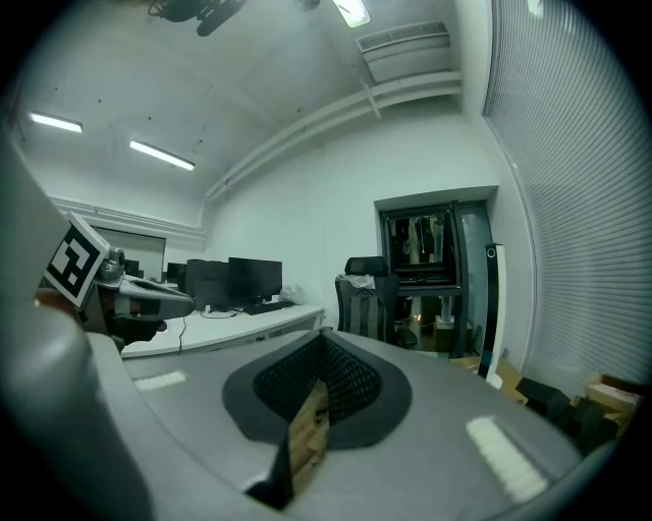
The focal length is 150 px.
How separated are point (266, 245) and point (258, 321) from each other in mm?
1592

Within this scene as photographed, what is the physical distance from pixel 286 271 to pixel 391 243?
148.0 centimetres

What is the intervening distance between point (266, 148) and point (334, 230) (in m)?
1.856

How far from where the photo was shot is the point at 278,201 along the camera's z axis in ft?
8.090

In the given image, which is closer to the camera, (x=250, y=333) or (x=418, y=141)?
(x=250, y=333)

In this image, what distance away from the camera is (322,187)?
6.630 feet

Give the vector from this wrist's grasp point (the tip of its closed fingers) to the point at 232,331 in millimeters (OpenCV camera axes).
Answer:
(-576, 423, 743)

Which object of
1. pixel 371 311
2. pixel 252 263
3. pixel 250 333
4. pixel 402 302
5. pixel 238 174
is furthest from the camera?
pixel 238 174

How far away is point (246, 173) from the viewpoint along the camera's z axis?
2702mm

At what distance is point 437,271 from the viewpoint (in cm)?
172.6

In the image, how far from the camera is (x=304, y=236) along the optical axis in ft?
6.815

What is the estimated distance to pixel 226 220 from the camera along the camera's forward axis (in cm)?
346.5

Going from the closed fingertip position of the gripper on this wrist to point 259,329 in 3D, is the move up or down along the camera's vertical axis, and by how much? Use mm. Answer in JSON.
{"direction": "down", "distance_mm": 445}

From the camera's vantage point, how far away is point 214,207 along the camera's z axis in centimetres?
376.8

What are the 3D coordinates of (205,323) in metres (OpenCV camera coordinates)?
(-0.849, 0.475, 0.897)

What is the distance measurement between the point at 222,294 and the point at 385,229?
1968 millimetres

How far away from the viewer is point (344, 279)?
1336 mm

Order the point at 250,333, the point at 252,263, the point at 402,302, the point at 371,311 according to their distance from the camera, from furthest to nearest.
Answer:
the point at 402,302
the point at 252,263
the point at 371,311
the point at 250,333

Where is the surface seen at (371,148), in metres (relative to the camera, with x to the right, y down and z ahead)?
(0.610, -1.407, 1.705)

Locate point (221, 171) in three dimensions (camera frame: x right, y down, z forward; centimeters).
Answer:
(-251.7, -210.9, 310.8)

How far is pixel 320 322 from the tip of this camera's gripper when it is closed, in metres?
1.687

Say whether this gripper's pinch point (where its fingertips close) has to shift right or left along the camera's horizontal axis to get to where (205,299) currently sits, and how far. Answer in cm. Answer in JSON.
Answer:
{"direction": "left", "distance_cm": 108.2}

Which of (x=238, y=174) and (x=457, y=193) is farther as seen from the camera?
(x=238, y=174)

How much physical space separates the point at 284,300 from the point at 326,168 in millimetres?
1887

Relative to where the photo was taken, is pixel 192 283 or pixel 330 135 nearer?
pixel 192 283

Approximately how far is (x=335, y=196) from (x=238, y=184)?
9.676ft

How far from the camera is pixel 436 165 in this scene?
1.293m
